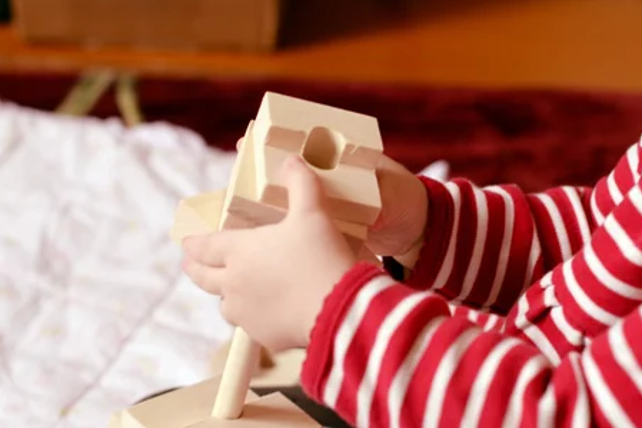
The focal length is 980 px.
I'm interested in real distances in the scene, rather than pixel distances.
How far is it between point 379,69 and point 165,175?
60 centimetres

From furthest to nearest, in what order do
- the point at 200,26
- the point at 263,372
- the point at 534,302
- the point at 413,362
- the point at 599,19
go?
the point at 599,19 > the point at 200,26 > the point at 263,372 > the point at 534,302 > the point at 413,362

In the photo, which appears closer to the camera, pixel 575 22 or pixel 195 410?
pixel 195 410

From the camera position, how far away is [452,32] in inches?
68.0

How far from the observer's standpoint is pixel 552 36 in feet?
5.74

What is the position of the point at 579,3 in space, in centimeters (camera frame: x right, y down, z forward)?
(50, -41, 189)

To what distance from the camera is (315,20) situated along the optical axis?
1731 mm

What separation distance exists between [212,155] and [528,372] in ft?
2.33

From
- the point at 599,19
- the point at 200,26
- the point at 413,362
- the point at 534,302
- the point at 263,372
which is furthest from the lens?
the point at 599,19

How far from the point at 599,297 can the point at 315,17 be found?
1303mm

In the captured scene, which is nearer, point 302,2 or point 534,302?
point 534,302

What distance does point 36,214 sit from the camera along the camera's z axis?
974mm

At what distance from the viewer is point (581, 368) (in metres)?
0.45

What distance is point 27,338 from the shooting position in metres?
0.82

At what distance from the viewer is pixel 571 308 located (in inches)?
20.7

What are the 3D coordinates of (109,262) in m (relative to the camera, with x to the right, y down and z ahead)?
(-0.20, 0.05, 0.93)

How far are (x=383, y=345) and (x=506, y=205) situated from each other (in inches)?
9.2

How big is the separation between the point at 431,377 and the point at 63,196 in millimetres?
654

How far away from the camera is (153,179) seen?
1.04 m

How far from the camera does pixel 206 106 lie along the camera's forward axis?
132 centimetres

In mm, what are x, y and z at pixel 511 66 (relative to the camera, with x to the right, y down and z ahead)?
(316, -245, 1620)

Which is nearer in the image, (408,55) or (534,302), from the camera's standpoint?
(534,302)

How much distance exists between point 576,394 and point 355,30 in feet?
4.36
